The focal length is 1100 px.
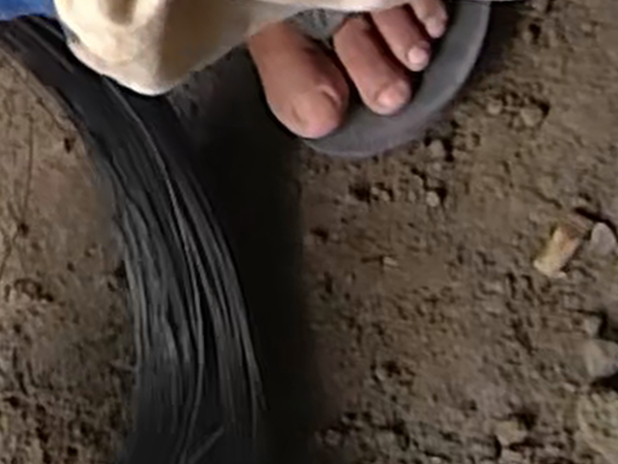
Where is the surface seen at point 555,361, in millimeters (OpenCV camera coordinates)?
(101, 53, 462)

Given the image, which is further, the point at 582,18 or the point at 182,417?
the point at 582,18

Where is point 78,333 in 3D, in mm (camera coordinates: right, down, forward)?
(-97, 43, 461)

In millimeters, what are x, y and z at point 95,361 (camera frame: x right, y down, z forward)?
(-90, 55, 459)

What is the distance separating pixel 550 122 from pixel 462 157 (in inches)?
1.62

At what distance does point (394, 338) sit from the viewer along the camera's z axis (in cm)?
46.5

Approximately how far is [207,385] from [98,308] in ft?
0.199

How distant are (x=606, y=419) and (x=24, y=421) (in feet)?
0.768

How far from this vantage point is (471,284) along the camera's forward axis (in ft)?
1.541

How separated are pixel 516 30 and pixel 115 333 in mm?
220

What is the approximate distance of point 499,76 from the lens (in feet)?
1.593

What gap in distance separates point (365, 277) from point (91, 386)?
0.408 ft

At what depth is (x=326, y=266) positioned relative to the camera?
471mm

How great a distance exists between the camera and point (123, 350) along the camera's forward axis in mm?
460

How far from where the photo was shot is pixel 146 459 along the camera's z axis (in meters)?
0.446

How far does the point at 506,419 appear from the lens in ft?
1.495

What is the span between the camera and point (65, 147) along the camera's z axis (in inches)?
18.82

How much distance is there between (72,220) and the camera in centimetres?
47.3
